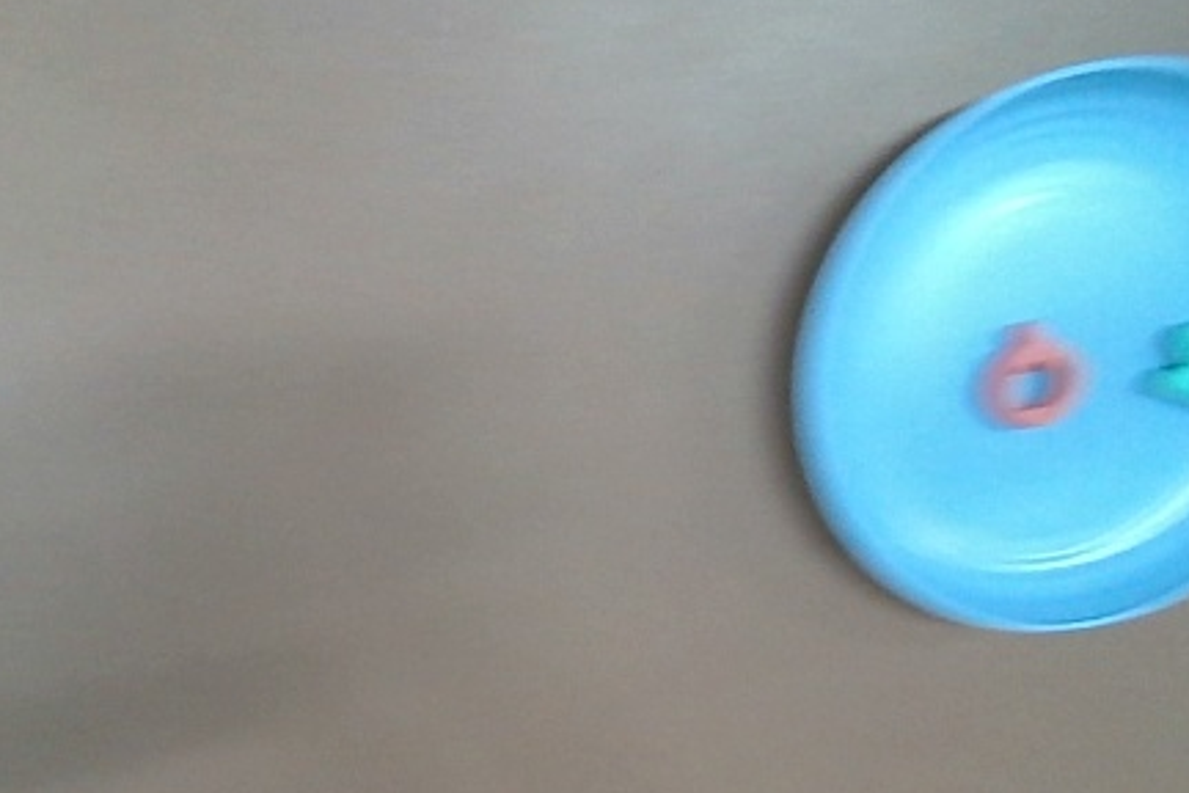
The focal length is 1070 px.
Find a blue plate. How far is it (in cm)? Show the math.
Pixel: (1066, 359)
Opposite edges: (1062, 70), (1062, 629)
Span in pixels = 629 − 70 = 559 px
Physical span ≈ 19.6 cm
Depth = focal length × physical span ÷ span in pixels = 1070 × 19.6 ÷ 559 = 37.5 cm
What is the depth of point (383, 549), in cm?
40.8
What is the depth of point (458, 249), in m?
0.375
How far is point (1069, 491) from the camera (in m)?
0.398
